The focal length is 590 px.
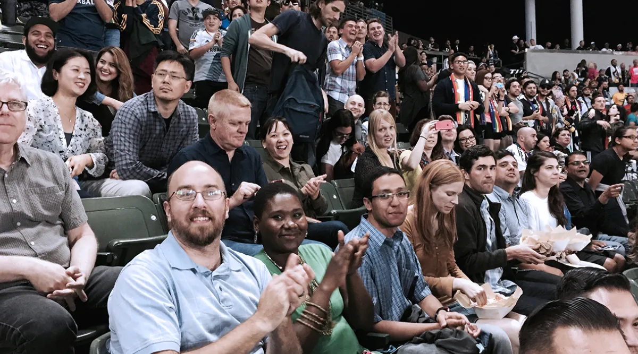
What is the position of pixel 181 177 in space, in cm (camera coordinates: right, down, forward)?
(-43, 0, 184)

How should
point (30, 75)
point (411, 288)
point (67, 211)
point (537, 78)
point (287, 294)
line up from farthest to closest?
point (537, 78)
point (30, 75)
point (411, 288)
point (67, 211)
point (287, 294)

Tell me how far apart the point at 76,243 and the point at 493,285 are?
221 centimetres

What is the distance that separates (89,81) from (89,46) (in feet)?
4.24

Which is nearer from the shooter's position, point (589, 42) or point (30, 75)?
point (30, 75)

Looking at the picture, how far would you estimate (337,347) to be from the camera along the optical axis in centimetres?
218

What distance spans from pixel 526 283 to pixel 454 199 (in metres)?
0.93

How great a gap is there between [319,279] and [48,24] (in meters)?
2.38

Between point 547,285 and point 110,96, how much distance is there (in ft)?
9.34

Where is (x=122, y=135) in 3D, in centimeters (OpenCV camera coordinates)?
(-101, -21, 305)

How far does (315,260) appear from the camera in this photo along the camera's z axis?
93.1 inches

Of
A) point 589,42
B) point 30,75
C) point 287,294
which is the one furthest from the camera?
point 589,42

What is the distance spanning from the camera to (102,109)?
3.37m

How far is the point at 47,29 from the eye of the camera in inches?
137

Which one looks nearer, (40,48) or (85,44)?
(40,48)

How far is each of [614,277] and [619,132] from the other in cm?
414

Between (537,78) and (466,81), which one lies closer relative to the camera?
(466,81)

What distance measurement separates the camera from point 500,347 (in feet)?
8.00

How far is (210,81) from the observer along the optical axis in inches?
195

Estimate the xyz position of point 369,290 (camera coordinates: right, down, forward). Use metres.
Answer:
(0.21, 0.47, 2.47)

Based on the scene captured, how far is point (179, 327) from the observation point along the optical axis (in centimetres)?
161

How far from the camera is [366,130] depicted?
5234 mm

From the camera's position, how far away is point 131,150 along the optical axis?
305cm
